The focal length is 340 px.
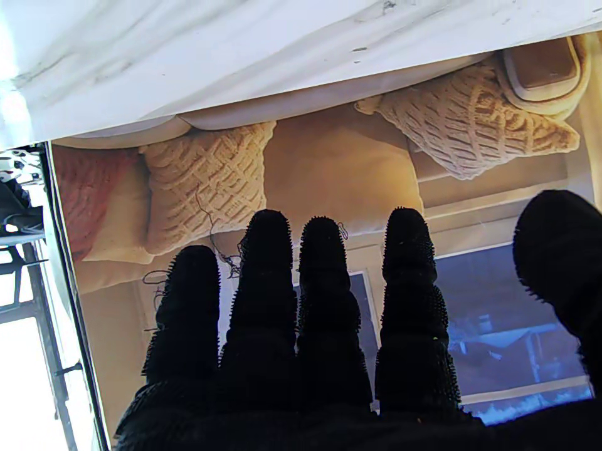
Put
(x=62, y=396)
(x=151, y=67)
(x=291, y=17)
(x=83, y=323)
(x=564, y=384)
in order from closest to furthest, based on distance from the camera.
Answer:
1. (x=291, y=17)
2. (x=151, y=67)
3. (x=564, y=384)
4. (x=83, y=323)
5. (x=62, y=396)

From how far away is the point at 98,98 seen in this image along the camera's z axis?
1.170 ft

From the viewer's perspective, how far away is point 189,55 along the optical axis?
309 millimetres

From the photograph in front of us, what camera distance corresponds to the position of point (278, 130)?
0.554 m

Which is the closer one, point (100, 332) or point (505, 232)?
point (505, 232)

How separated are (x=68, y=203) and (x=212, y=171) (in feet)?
0.762

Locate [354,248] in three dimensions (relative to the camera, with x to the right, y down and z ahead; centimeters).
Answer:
(8.4, 3.5, 52.6)

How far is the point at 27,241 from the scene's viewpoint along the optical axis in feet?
8.565

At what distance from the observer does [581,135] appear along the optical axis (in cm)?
47.2

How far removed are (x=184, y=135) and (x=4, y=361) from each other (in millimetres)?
3576

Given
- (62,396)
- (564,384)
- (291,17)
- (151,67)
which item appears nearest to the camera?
(291,17)

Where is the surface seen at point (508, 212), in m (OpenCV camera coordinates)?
(0.305, -0.019, 0.483)

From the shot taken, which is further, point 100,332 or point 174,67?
point 100,332

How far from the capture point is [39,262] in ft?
9.590

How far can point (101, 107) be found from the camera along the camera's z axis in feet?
1.235

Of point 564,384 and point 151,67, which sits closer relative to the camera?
point 151,67

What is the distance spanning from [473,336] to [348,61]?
16.53 inches

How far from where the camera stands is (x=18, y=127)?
0.382 m

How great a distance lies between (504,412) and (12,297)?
376.0cm

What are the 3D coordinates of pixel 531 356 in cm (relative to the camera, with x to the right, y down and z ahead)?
(33.7, 19.1, 47.6)

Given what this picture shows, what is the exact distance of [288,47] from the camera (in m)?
0.326

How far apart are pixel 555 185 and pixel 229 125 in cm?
50.8

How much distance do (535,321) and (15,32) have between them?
0.643m
